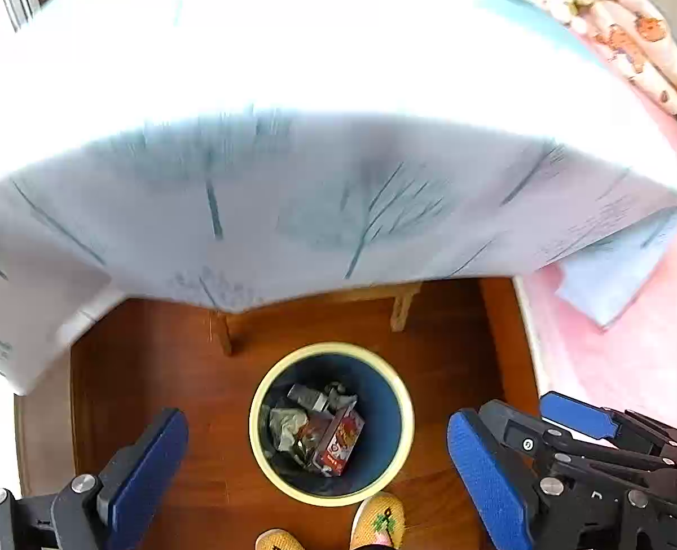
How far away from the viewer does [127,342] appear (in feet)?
2.20

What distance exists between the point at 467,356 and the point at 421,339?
0.13 m

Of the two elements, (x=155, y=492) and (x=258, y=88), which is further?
(x=258, y=88)

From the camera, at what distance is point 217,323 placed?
2.047 feet

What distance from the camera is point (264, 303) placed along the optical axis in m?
0.28

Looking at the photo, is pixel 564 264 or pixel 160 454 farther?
pixel 564 264

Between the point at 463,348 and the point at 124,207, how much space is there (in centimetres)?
81.1

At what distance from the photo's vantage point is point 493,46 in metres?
0.19

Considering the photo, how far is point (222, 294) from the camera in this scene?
0.795 ft

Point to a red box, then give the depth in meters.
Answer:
(340, 439), 0.588 meters

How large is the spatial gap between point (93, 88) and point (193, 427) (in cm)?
68.6

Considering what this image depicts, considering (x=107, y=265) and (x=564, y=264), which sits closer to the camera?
(x=107, y=265)

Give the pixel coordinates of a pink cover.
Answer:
[625, 342]

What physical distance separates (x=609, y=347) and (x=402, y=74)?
451 millimetres

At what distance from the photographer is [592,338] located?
0.40 m

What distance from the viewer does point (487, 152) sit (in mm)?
151

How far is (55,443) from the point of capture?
41.4cm

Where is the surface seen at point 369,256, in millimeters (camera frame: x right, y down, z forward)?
(21, -13, 232)

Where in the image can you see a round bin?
(331,349)

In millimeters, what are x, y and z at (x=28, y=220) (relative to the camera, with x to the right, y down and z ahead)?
(-147, -33, 116)
